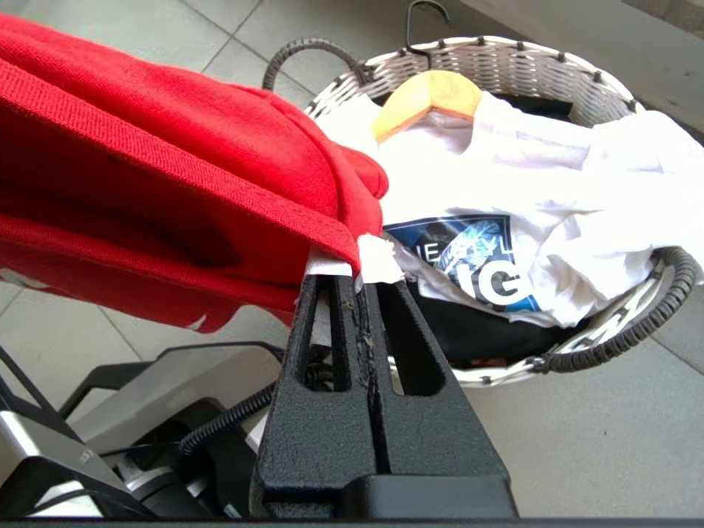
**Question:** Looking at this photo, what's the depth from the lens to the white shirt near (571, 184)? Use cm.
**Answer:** Approximately 43.8 cm.

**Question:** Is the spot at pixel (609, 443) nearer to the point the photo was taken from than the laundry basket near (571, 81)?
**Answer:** No

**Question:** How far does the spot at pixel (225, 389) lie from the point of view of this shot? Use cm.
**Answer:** 57.6 cm from the camera.

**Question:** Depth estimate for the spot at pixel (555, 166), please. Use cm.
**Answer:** The depth is 45.7 cm.

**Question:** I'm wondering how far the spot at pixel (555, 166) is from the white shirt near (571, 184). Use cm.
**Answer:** ~2.8 cm

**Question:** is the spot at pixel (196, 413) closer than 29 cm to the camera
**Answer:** No

